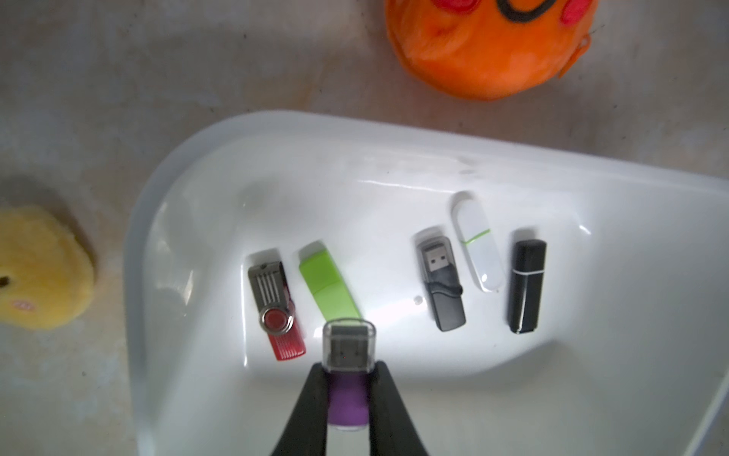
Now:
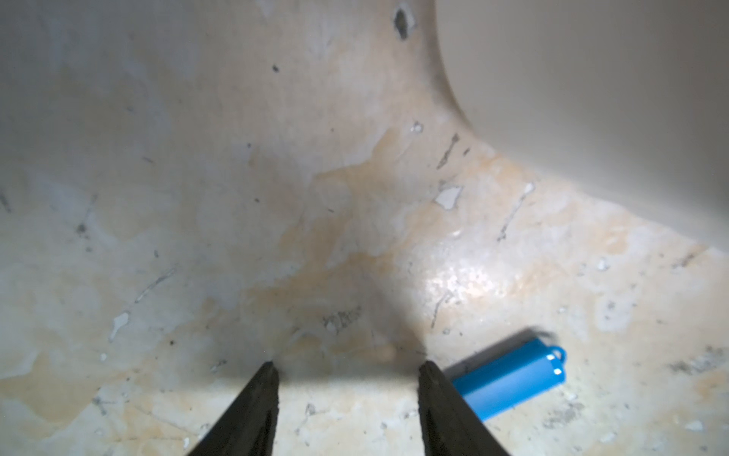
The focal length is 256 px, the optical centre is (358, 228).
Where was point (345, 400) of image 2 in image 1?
out of view
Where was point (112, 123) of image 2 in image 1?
[115, 430]
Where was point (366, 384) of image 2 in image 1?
out of view
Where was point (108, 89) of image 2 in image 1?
[110, 418]
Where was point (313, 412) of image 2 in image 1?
out of view
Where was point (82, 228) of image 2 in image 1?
out of view
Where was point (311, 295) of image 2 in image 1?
out of view
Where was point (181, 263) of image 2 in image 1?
out of view
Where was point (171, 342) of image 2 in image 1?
out of view
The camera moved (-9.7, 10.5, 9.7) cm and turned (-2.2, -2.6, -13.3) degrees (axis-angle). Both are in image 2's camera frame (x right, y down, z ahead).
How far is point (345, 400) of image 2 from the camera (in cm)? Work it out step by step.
Same point in image 1: out of view, so can't triangulate
Depth by eye: about 10.1 cm
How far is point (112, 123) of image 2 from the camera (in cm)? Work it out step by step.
Same point in image 1: (115, 430)
Lens distortion: small, but non-square pixels can throw off triangulation
Depth by eye: about 7.5 cm
